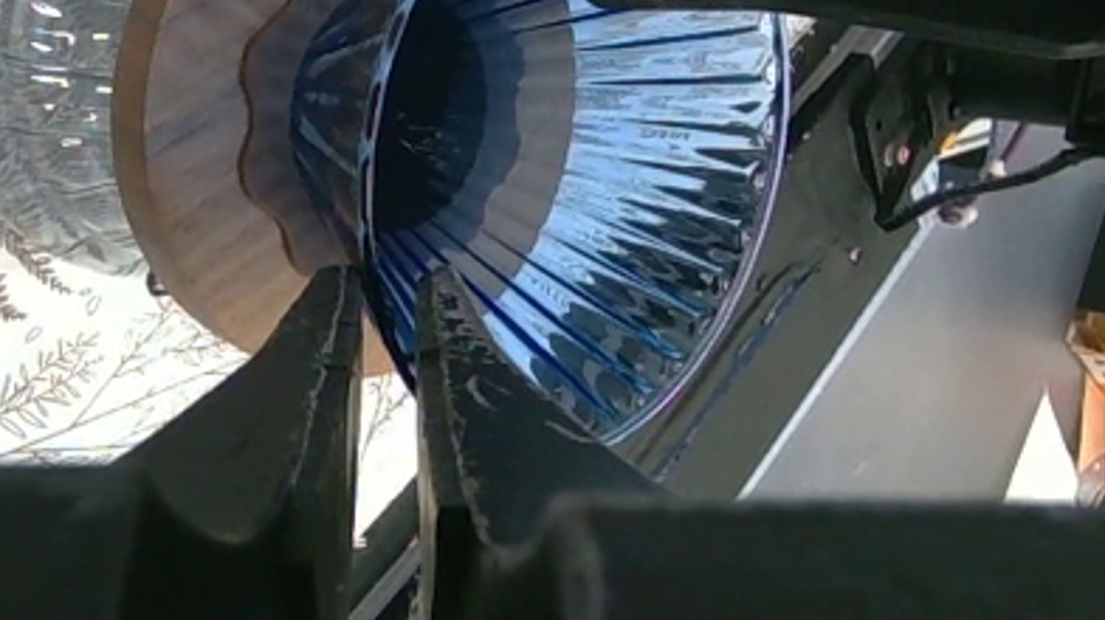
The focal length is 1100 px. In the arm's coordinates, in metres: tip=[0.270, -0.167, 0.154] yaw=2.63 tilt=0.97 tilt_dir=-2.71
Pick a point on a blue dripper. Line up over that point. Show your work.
Blue dripper: at (618, 164)
Where the gripper would land: (211, 235)
Offset right in the picture ≈ 0.065 m
Offset up in the picture ≈ 0.010 m
Picture right, in the arm's axes = (cos(yaw), sin(yaw)) = (cos(2.63), sin(2.63)) = (-0.872, 0.490)
Picture up, in the arm's axes = (-sin(yaw), cos(yaw)) = (-0.490, -0.872)
Move = offset right × picture right + offset up × picture up = 0.065 × (-0.872, 0.490) + 0.010 × (-0.490, -0.872) = (-0.062, 0.023) m
Target = tip + move = (0.270, -0.167) + (-0.062, 0.023) = (0.208, -0.144) m
Length of the move = √((-0.062)² + 0.023²) = 0.066 m
Lined up to begin with (within 0.02 m)? 0.066 ≥ 0.02, so no
